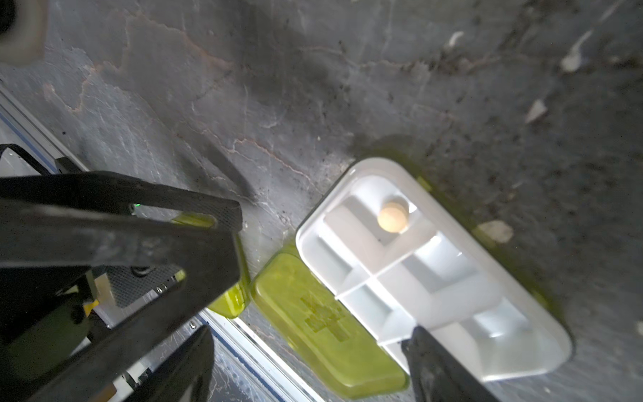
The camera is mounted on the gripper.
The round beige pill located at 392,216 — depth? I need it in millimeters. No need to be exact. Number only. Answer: 96
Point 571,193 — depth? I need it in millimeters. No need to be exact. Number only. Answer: 76
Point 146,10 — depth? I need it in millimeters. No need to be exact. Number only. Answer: 125
